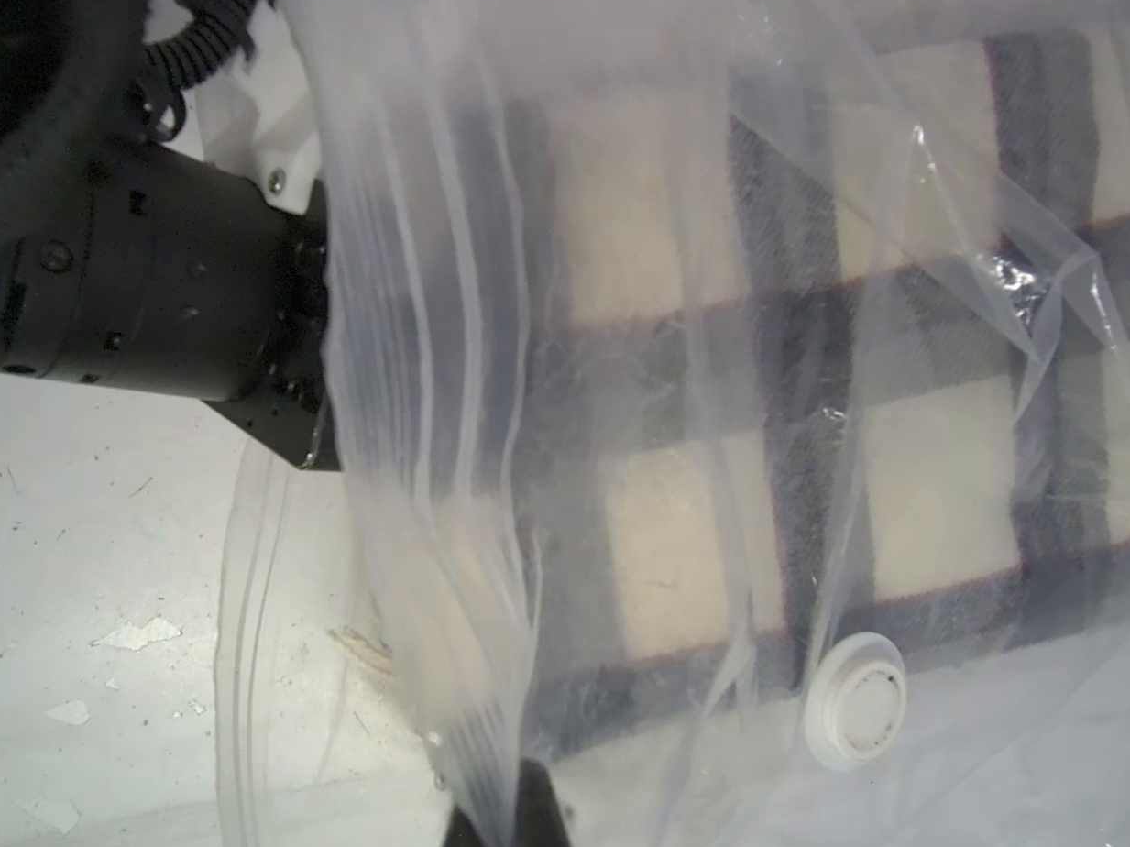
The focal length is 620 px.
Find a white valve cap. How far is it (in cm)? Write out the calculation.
Location: (860, 707)
Opposite edges: (840, 770), (872, 632)
Apparent size = √((872 - 840)² + (770 - 632)²) = 142 px
Physical size ≈ 6.0 cm
Depth = focal length × physical size / apparent size = 620 × 6.0 / 142 = 26.2 cm
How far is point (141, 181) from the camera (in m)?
0.14
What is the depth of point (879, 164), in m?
0.25
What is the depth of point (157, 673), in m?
0.28
